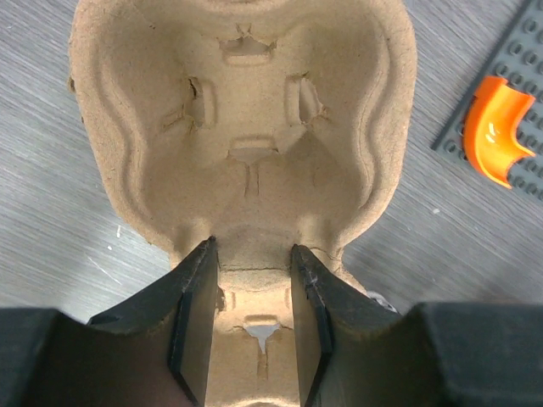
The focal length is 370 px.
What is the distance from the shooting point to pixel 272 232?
143 millimetres

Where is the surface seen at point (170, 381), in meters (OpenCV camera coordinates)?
(-0.020, 0.035, 0.070)

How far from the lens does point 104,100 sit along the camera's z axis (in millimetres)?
112

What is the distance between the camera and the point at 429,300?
374 millimetres

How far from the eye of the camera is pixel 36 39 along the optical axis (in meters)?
0.226

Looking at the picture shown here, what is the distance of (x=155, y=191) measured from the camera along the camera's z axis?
0.140m

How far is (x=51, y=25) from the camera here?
22.5 centimetres

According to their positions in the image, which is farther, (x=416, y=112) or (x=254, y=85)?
(x=416, y=112)

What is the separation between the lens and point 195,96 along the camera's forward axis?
150 millimetres

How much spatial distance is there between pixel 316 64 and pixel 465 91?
0.212 metres

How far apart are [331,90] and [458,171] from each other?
236 mm

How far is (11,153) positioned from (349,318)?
0.900ft

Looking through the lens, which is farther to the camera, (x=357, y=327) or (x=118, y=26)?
(x=118, y=26)

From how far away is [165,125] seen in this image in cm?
14.0

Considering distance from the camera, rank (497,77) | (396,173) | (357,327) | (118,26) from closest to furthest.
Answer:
1. (357,327)
2. (118,26)
3. (396,173)
4. (497,77)

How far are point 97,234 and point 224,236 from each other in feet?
0.620

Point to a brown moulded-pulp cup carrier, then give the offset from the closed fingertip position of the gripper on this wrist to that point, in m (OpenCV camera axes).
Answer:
[238, 111], offset (-0.006, -0.056, 0.001)

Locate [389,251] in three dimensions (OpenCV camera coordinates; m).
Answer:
(0.108, 0.044, 0.341)
